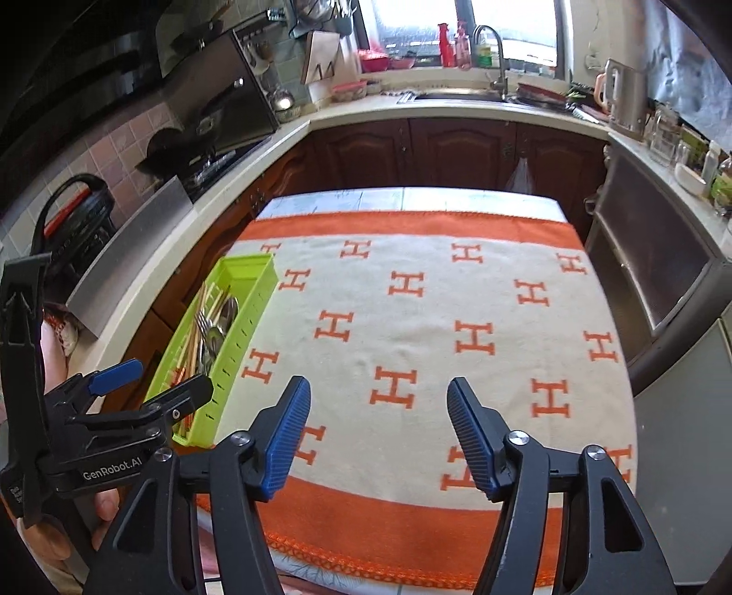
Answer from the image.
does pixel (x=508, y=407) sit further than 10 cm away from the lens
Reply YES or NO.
YES

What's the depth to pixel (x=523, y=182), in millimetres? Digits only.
820

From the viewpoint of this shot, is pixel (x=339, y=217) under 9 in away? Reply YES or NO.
NO

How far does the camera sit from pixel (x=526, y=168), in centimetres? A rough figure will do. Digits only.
79

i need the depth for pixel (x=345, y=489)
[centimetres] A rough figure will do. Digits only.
23

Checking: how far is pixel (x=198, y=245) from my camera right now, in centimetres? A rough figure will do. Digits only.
49

